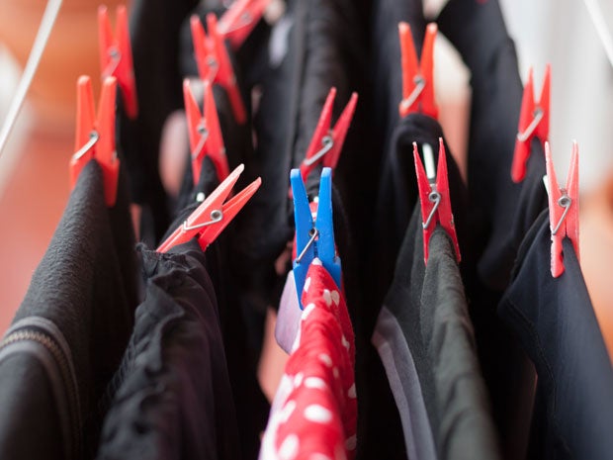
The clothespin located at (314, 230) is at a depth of 57.6 cm.
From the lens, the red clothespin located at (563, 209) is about 57.1 cm away.
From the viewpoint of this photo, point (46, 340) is 51.8 cm away.
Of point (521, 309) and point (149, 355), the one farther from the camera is point (521, 309).
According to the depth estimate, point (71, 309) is 54.5 cm from the camera.
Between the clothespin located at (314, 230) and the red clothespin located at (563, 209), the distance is 12.6 cm.
